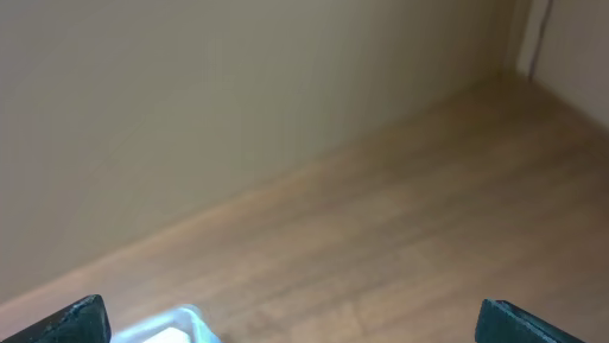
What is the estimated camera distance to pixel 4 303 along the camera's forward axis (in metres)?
0.731

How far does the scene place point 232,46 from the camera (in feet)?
1.807

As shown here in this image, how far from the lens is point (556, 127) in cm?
65.4

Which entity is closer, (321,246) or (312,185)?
(321,246)

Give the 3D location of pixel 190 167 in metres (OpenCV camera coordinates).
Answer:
(-0.198, -0.006, 0.670)

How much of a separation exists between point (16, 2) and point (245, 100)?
1.006 feet

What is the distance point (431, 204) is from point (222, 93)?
37.5 centimetres

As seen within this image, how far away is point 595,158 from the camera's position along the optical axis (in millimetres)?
595

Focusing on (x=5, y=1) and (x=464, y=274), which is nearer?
(x=5, y=1)

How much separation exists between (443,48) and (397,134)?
17.4 cm

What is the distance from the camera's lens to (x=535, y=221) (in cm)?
55.4

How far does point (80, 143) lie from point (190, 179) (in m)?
0.186

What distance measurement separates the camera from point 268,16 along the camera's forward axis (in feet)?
1.768

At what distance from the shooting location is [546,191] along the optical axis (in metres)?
0.581

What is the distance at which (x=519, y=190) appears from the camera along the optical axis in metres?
0.594

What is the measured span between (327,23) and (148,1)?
24.9cm

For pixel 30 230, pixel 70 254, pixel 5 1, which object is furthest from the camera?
pixel 70 254

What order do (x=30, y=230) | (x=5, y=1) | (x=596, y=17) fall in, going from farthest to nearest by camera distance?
1. (x=30, y=230)
2. (x=596, y=17)
3. (x=5, y=1)

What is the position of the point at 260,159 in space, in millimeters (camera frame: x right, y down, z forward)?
(-81, -22, 713)

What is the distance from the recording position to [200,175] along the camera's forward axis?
688mm

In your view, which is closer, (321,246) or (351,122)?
(321,246)

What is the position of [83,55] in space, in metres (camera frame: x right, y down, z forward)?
(-0.282, -0.149, 0.489)

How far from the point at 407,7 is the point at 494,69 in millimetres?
273
